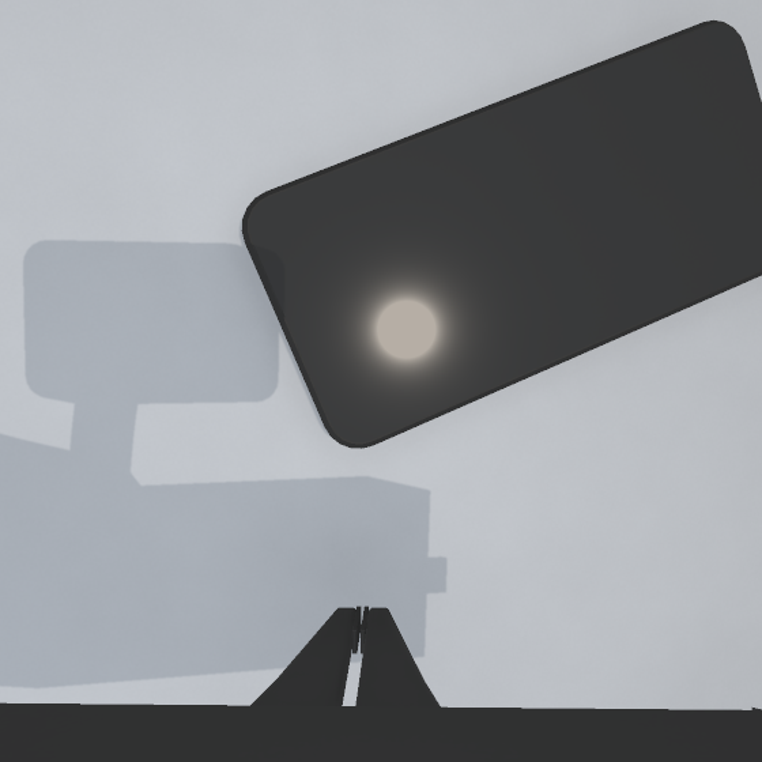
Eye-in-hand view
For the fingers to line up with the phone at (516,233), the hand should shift 41 millimeters to the right.
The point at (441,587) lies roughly 26 millimeters from the fingertips.
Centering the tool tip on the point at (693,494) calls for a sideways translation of 100 millimeters to the right.
